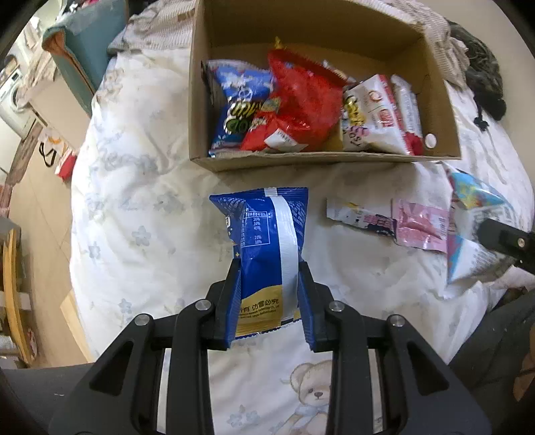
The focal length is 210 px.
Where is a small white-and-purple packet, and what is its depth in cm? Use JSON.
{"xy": [359, 216], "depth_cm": 19.3}
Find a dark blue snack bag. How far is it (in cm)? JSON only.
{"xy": [264, 241], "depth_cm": 10.9}
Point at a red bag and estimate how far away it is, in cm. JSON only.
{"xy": [301, 100], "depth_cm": 12.4}
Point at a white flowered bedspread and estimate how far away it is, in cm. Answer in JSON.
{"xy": [134, 207], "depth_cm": 18.5}
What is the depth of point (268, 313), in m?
0.110
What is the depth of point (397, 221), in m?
0.203
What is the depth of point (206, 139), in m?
0.151
